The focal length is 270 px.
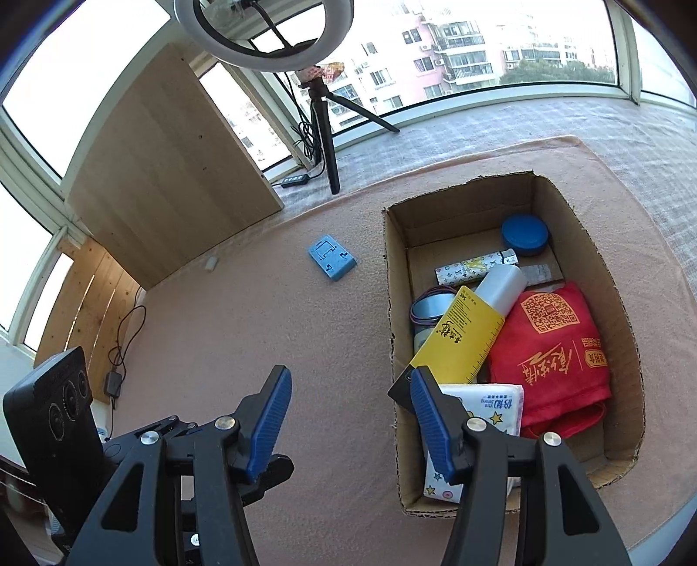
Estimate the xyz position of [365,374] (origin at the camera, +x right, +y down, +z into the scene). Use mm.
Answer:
(15, 68, 246)

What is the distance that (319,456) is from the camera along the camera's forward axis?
0.734ft

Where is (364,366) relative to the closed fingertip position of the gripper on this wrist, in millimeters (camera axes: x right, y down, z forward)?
(13, 25, 122)

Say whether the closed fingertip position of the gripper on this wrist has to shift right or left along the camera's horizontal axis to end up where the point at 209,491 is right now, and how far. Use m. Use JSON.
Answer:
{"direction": "left", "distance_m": 0.035}

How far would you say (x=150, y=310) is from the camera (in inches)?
22.42

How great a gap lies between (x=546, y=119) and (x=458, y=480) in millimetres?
556

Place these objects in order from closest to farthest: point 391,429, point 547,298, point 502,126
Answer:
point 547,298, point 391,429, point 502,126

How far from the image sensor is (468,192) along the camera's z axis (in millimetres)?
224

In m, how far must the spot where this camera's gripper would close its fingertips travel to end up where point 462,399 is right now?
0.064

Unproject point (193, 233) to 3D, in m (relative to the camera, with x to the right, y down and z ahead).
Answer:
(-0.342, -0.150, 0.502)

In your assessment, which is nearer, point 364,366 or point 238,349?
point 364,366

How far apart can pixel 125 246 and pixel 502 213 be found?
0.811 metres

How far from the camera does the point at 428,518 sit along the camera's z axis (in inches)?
6.17

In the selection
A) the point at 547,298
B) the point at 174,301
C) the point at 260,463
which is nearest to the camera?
the point at 260,463

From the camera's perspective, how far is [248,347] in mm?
332

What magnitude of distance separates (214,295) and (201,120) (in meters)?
0.313

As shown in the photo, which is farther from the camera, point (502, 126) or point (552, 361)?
point (502, 126)

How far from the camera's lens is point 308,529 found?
0.187 metres

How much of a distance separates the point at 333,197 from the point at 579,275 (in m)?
0.362

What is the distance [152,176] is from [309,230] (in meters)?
0.369

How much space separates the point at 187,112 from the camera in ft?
1.005

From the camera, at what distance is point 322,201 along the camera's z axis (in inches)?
16.45

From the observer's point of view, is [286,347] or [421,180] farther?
[421,180]

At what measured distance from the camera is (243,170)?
1.325 ft

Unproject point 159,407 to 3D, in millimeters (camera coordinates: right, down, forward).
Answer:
(-347, 192, 371)

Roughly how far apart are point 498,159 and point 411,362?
0.326 meters

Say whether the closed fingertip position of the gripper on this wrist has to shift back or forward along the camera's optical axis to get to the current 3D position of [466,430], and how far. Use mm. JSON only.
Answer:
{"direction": "back", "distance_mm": 58}
